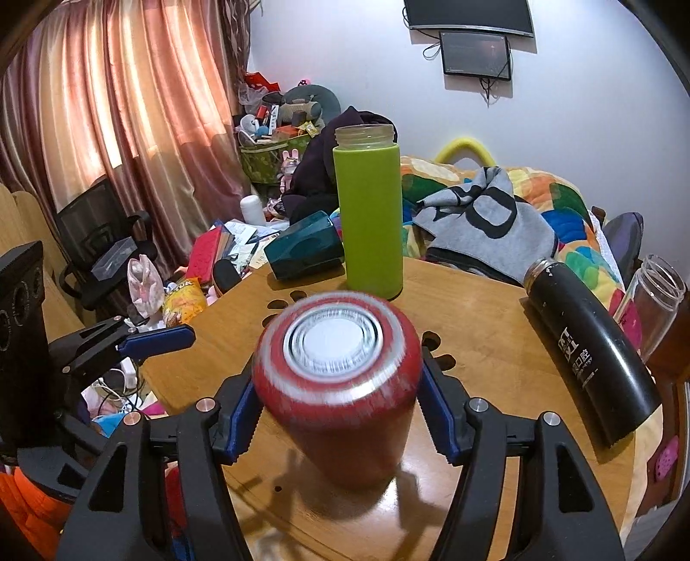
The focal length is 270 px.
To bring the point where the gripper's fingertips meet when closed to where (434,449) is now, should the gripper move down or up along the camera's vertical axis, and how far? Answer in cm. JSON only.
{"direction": "down", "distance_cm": 7.9}

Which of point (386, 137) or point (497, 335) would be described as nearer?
point (386, 137)

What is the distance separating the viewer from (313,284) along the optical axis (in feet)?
1.08

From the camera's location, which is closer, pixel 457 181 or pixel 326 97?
pixel 457 181

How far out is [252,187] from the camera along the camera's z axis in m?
1.88

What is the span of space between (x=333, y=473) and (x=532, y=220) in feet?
1.79

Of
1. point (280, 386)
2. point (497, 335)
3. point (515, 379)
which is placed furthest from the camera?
point (497, 335)

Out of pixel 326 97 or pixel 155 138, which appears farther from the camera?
pixel 326 97

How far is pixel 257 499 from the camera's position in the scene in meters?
0.14

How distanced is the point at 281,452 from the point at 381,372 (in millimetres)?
146

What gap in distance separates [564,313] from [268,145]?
182.8cm

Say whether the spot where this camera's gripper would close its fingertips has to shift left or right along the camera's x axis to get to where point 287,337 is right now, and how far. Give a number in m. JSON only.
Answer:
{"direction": "left", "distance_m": 0.018}

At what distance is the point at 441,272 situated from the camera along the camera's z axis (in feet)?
1.05

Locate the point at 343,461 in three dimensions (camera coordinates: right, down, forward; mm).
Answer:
(2, 72, 93)

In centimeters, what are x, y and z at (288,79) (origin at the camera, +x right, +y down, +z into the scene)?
(-39.4, -162.9, 160.3)

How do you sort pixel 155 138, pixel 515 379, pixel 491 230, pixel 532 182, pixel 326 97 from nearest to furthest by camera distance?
pixel 515 379, pixel 491 230, pixel 532 182, pixel 155 138, pixel 326 97

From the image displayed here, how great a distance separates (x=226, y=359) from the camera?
245 mm

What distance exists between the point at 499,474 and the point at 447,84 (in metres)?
1.78

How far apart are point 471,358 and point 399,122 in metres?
1.74

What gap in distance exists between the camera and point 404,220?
66.6cm

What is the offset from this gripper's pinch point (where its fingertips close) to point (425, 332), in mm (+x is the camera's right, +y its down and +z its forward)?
(83, 8, 118)

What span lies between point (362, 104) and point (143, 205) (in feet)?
5.25

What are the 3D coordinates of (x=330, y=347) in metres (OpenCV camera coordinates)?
(-0.002, 0.019, 0.082)

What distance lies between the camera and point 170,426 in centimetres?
6.5

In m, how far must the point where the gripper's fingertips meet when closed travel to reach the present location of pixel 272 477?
0.11

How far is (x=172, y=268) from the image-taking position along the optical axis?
158.6 centimetres

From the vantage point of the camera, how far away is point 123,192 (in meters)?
1.15
